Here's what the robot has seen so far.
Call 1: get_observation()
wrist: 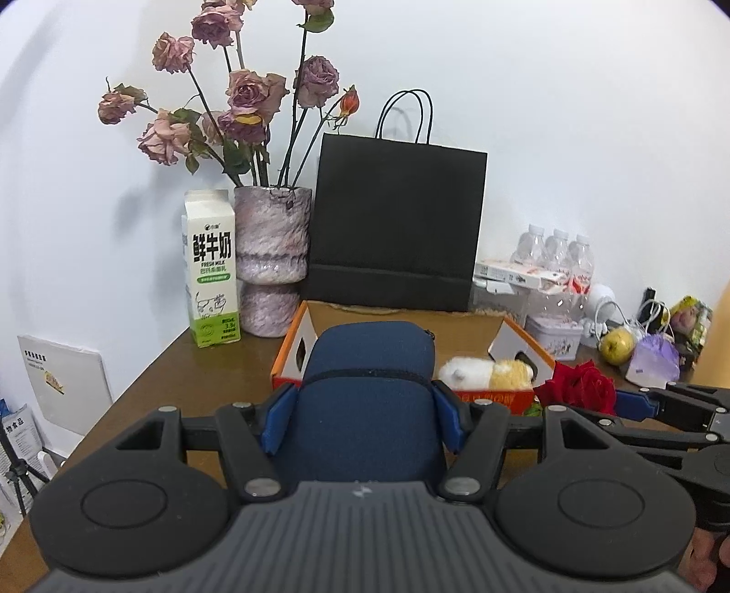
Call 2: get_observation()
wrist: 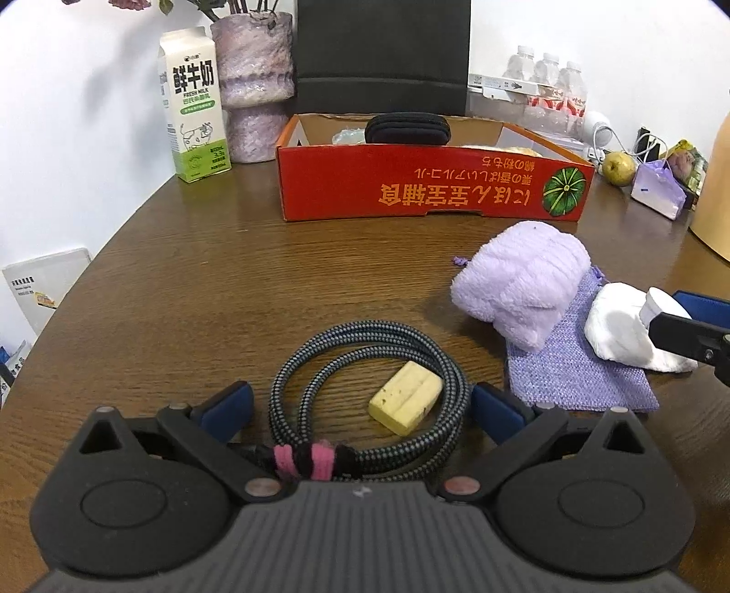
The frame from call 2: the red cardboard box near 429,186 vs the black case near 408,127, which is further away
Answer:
red cardboard box
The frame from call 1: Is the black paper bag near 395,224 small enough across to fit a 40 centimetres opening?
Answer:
yes
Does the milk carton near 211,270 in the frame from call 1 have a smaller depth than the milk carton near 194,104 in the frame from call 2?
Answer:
no
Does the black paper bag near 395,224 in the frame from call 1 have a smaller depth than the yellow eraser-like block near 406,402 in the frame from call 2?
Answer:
no
